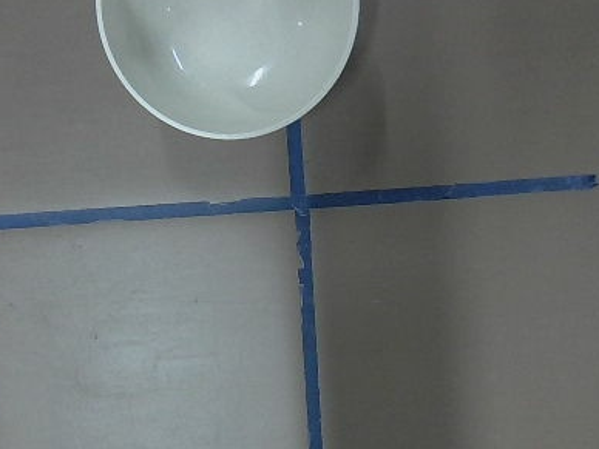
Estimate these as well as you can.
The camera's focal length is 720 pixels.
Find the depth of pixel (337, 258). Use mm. The depth is 501 millimeters.
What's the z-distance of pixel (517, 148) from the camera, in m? Estimated at 0.500 meters.
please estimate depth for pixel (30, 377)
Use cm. Pixel (30, 377) sits about 49.8 centimeters away.
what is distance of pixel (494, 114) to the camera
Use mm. Around 498 millimeters.
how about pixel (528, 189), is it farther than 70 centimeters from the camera No
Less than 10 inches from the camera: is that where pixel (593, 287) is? No
